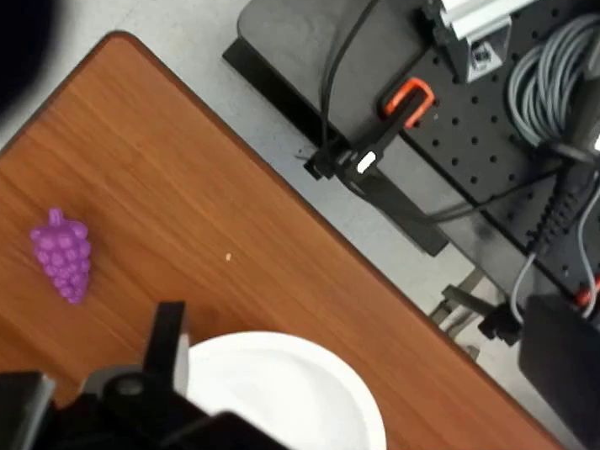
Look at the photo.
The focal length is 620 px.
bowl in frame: yes
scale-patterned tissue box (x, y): not in view
